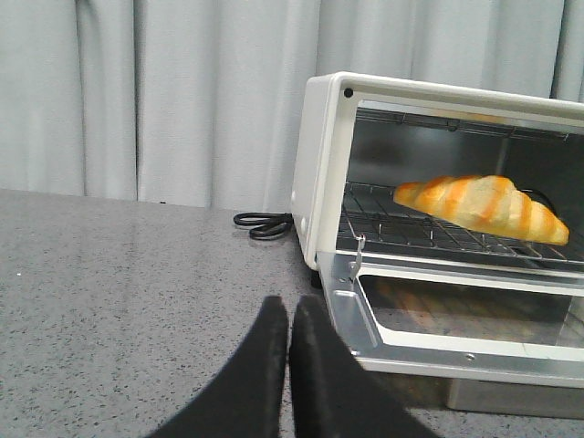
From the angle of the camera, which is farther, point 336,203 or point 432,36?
point 432,36

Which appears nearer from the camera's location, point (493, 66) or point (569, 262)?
point (569, 262)

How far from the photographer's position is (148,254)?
1.564ft

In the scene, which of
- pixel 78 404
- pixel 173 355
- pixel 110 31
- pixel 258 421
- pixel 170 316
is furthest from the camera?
pixel 110 31

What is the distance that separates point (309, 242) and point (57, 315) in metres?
0.211

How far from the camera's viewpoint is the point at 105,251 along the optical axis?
471mm

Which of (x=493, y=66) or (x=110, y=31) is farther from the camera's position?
(x=493, y=66)

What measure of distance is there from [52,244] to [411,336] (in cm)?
37.4

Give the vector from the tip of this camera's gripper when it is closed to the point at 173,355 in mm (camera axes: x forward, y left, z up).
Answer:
(194, 81, -73)

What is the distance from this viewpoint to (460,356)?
0.284 metres

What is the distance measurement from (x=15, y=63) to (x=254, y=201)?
37.0 cm

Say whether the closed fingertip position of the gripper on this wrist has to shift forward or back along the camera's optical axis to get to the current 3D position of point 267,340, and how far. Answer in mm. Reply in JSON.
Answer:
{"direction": "back", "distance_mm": 29}

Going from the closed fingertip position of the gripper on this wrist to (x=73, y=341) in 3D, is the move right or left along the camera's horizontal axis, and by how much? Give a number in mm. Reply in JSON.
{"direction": "left", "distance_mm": 150}

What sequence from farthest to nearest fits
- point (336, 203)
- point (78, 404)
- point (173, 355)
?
point (336, 203) → point (173, 355) → point (78, 404)

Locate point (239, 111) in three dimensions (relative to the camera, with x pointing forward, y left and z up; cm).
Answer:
(65.7, 7.7, 13.0)

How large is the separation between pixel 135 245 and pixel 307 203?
0.663ft

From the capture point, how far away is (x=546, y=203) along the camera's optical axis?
1.735 feet

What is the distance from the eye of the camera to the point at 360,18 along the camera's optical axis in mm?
655

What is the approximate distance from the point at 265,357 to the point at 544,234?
0.394 m

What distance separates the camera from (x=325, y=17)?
0.654 m

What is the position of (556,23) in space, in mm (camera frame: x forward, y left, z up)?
(680, -395, 266)

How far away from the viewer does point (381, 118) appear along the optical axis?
48.2 cm

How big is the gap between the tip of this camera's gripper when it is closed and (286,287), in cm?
32.2

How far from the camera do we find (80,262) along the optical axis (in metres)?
0.437

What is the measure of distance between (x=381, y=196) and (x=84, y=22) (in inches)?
18.39

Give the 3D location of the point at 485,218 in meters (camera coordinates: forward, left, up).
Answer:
(0.403, -0.172, -0.016)

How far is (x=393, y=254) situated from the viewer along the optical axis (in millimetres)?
436
